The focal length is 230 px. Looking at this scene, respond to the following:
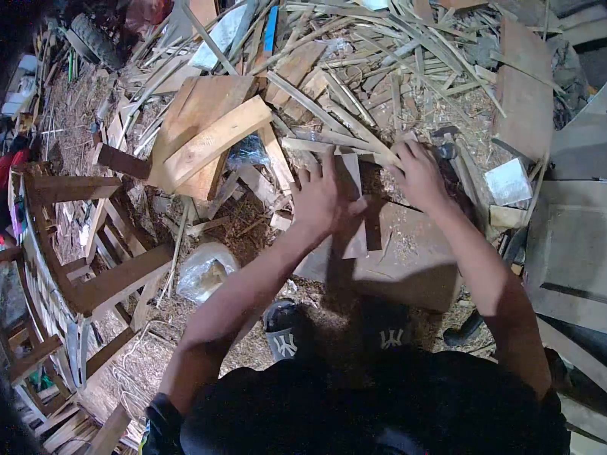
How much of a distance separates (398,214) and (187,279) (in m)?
0.460

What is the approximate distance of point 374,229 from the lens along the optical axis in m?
0.439

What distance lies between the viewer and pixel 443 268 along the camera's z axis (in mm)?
431

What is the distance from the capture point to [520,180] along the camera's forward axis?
1.040 ft

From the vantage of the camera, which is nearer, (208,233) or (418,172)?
(418,172)

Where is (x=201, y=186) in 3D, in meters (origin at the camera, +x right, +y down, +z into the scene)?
(-0.193, -0.077, 0.406)

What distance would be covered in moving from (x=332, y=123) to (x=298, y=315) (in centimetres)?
42.9

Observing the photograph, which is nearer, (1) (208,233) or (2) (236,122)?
(2) (236,122)

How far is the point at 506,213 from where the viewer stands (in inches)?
16.03

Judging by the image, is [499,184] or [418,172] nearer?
[418,172]

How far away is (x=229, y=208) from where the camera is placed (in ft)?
1.618

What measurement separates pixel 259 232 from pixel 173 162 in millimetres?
235

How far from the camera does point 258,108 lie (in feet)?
1.241

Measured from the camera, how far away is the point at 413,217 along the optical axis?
423 mm

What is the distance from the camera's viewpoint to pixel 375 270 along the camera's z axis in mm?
457

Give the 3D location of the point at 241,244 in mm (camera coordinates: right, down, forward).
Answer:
(-138, 37, 504)

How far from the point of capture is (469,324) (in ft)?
1.472

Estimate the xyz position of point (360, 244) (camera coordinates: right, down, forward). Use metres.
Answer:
(0.102, 0.031, 0.412)

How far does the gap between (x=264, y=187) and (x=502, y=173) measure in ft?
1.757

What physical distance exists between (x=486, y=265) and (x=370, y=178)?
0.274 m

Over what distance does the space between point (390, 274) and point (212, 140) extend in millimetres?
438
